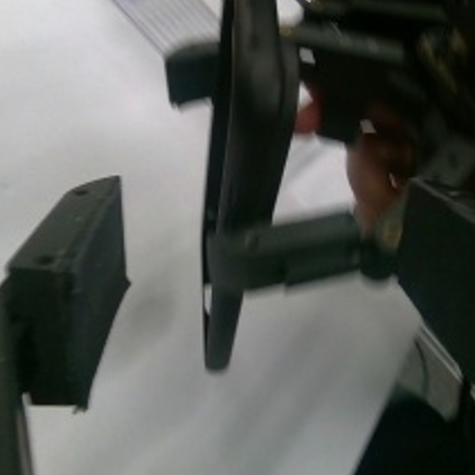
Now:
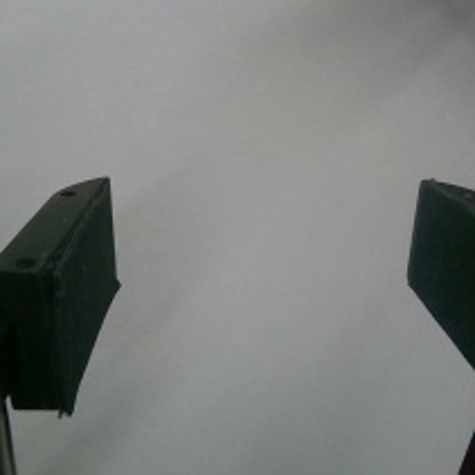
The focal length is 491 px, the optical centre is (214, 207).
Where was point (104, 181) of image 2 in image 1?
on the gripper
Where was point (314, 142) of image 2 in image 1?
[140, 399]
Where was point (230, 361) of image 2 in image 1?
out of view
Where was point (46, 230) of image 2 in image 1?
on the gripper
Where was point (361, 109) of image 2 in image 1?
[196, 353]
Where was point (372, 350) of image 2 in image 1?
out of view
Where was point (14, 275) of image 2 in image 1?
on the gripper
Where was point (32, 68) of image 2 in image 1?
out of view
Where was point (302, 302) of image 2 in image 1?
out of view
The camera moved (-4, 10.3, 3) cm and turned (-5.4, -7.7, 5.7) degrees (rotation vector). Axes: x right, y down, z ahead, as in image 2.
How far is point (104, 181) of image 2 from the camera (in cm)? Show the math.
Same point in image 1: it moves with the camera, so can't triangulate
Estimated depth ≈ 10.7 cm
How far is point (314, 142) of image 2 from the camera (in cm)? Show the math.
Same point in image 1: (140, 399)
Lens distortion: small
Corrected for the turn = (140, 399) rotated by (5.4, 7.7, -5.7) degrees = (224, 349)
Disparity in y = 349 - 142 = 207 px
Pixels from centre = 349 - 207 = 142 px
Depth = (focal length * move down - pixels from centre * move ahead) / disparity = (491 * 10.3 - 142 * 3) / 207 = (5057.3 - 426) / 207 = 4631.3 / 207 = 22.4 cm
